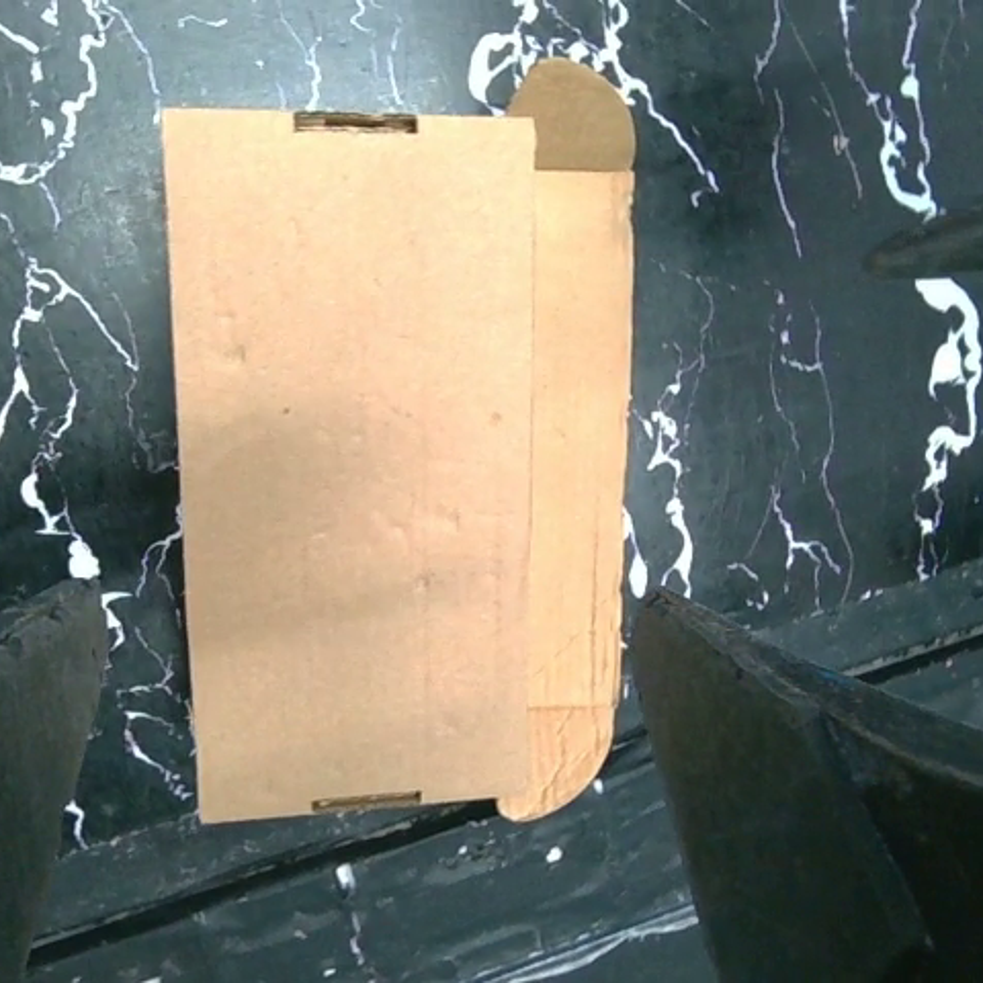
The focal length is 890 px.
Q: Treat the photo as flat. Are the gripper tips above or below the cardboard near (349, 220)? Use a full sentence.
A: The gripper tips appear below the cardboard near (349, 220) in the photo.
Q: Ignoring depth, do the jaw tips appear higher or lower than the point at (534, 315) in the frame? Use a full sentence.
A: In the frame, the jaw tips appear lower than the point at (534, 315).
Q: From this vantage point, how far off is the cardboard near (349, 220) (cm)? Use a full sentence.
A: The estimated depth of the cardboard near (349, 220) from the camera is 21.5 cm.
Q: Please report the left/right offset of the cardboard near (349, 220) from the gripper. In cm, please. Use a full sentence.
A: The left-right offset of the cardboard near (349, 220) with respect to the end effector is 0.5 cm to the left.
